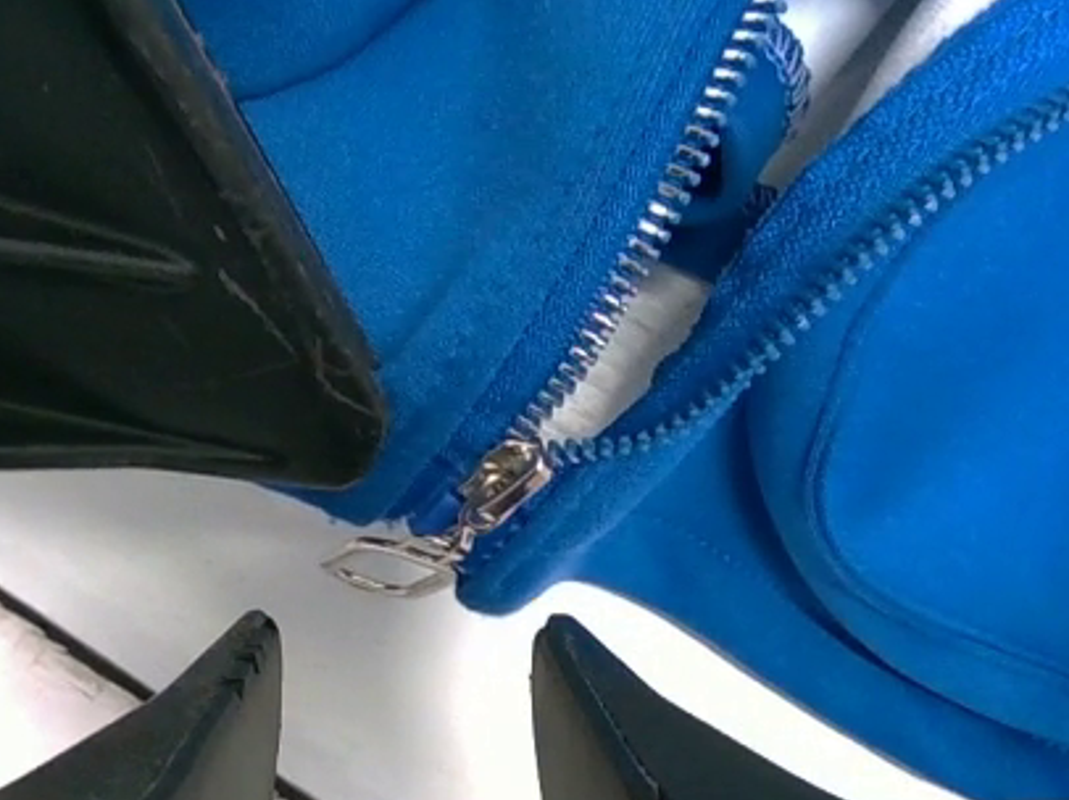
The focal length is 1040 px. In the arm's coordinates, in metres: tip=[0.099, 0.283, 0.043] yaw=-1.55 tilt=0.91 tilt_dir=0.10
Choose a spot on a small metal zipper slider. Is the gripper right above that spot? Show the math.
Small metal zipper slider: pixel (514, 472)
Going straight down, the gripper lands at: (437, 616)
Offset right in the picture ≈ 0.016 m
Offset up in the picture ≈ 0.023 m
Picture right, in the arm's axes = (cos(yaw), sin(yaw)) = (cos(-1.55), sin(-1.55)) = (0.021, -1.000)
Picture up, in the arm's axes = (-sin(yaw), cos(yaw)) = (1.000, 0.021)
Move = offset right × picture right + offset up × picture up = 0.016 × (0.021, -1.000) + 0.023 × (1.000, 0.021) = (0.023, -0.016) m
New position = tip + move = (0.099, 0.283) + (0.023, -0.016) = (0.122, 0.267) m
Distance to move = √(0.023² + (-0.016)²) = 0.028 m
Lined up (within 0.02 m)? 0.028 ≥ 0.02, so no
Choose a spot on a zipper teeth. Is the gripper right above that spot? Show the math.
Zipper teeth: pixel (754, 35)
Going straight down, the gripper lands at: (437, 616)
Offset right in the picture ≈ 0.048 m
Offset up in the picture ≈ 0.076 m
Picture right, in the arm's axes = (cos(yaw), sin(yaw)) = (cos(-1.55), sin(-1.55)) = (0.021, -1.000)
Picture up, in the arm's axes = (-sin(yaw), cos(yaw)) = (1.000, 0.021)
Move = offset right × picture right + offset up × picture up = 0.048 × (0.021, -1.000) + 0.076 × (1.000, 0.021) = (0.077, -0.046) m
New position = tip + move = (0.099, 0.283) + (0.077, -0.046) = (0.176, 0.237) m
Distance to move = √(0.077² + (-0.046)²) = 0.090 m
Lined up (within 0.02 m)? 0.090 ≥ 0.02, so no
